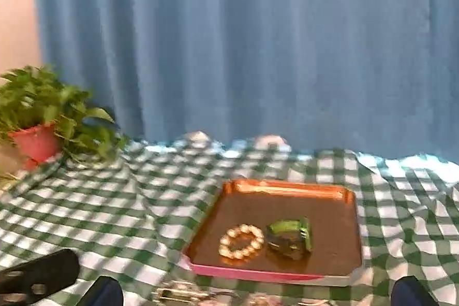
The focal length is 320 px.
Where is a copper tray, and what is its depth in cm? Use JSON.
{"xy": [245, 201], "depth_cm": 58.4}
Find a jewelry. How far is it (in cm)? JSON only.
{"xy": [242, 232], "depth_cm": 48.8}
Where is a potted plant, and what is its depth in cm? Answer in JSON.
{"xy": [35, 113], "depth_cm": 66.4}
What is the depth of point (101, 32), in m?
0.73
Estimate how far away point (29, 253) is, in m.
0.44
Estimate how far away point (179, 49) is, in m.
0.75
